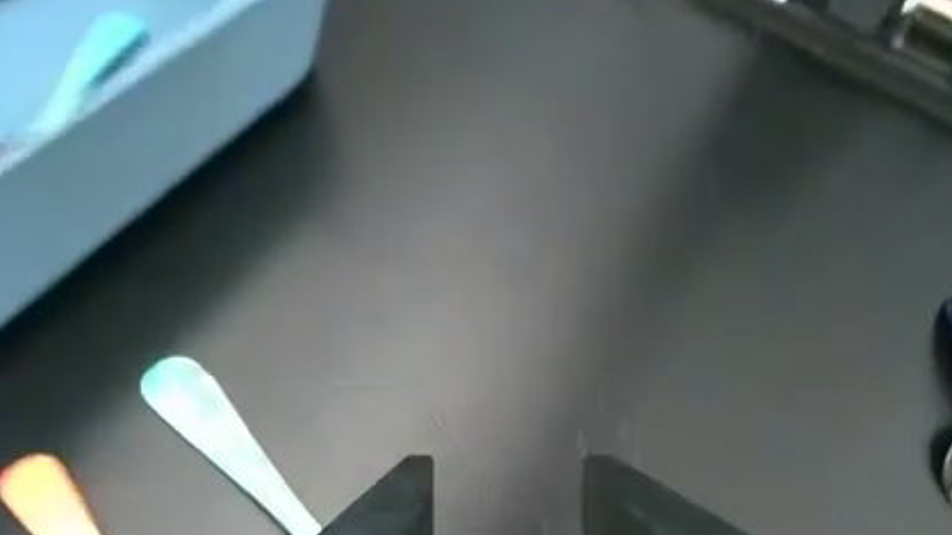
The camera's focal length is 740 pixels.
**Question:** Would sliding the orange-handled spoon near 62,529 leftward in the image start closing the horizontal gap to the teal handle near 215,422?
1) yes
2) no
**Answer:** 2

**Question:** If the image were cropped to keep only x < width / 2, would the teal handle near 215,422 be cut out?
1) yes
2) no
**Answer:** 2

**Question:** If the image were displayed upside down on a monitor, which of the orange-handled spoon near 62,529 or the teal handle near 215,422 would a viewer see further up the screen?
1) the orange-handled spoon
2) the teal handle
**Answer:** 1

